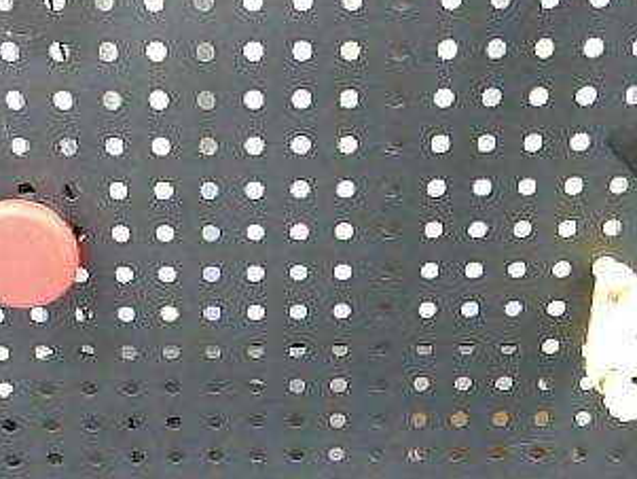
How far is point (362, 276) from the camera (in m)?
0.376
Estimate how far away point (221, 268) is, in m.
0.373
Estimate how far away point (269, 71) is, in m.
0.343
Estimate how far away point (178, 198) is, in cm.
36.2
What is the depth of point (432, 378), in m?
0.395
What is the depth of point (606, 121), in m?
0.353
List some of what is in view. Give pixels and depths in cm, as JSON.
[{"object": "yellow toggle handle", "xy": [627, 310], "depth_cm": 34.4}, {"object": "black perforated pegboard panel", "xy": [187, 363], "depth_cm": 39.2}]
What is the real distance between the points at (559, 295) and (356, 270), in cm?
7.5
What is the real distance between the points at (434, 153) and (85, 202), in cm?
12.1
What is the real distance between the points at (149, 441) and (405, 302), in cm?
11.3
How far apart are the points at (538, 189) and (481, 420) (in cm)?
9.4
